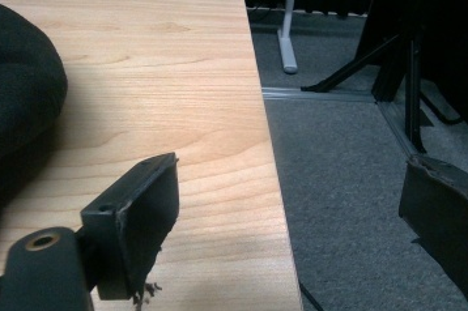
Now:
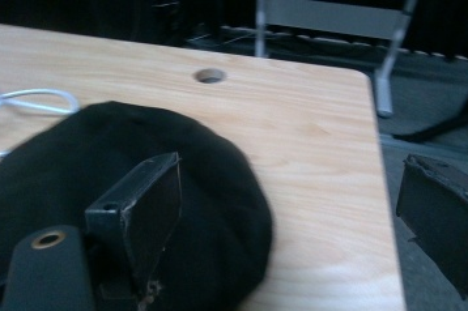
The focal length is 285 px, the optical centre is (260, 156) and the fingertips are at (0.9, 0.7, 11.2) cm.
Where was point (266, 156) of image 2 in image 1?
[100, 54]
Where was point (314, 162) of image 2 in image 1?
[167, 54]
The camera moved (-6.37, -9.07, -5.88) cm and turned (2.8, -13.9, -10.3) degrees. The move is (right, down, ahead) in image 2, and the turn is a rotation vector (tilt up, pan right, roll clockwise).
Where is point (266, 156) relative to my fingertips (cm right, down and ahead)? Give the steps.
Match in image 1: (100, 54)
Lens distortion: small
Corrected for the turn = (100, 54) rotated by (-2.8, 13.9, 10.3) degrees = (200, 59)
Parallax in y = 59 - 156 = -97 px
Pixels from centre = 59 - 156 = -97 px
Depth = (focal length * move down - pixels from centre * move ahead) / parallax = (285 * (-9.07) - (-97) * (-5.88)) / (-97) = (-2584.95 - 570.36) / (-97) = -3155.31 / (-97) = 32.5 cm
Right of the camera = (x - centre x) * depth / focal length = (266 - 260) * 32.5 / 285 = 0.7 cm
Down from the camera = (y - centre y) * depth / focal length = (156 - 156) * 32.5 / 285 = 0.0 cm
Offset = (right, down, depth) - fingertips = (0.7, 0.0, 32.5) - (0.9, 0.7, 11.2) = (-0.2, -0.7, 21.3) cm
Would the fingertips close on that exact spot? no
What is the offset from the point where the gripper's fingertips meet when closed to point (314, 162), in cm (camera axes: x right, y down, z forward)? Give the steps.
Match in image 1: (167, 54)
Lens distortion: small
Corrected for the turn = (167, 54) rotated by (-2.8, 13.9, 10.3) degrees = (257, 65)
Parallax in y = 65 - 162 = -97 px
Pixels from centre = 65 - 156 = -91 px
Depth = (focal length * move down - pixels from centre * move ahead) / parallax = (285 * (-9.07) - (-91) * (-5.88)) / (-97) = (-2584.95 - 535.08) / (-97) = -3120.03 / (-97) = 32.2 cm
Right of the camera = (x - centre x) * depth / focal length = (314 - 260) * 32.2 / 285 = 6.1 cm
Down from the camera = (y - centre y) * depth / focal length = (162 - 156) * 32.2 / 285 = 0.7 cm
Offset = (right, down, depth) - fingertips = (6.1, 0.7, 32.2) - (0.9, 0.7, 11.2) = (5.2, 0.0, 21.0) cm
Would the fingertips close on that exact spot? no
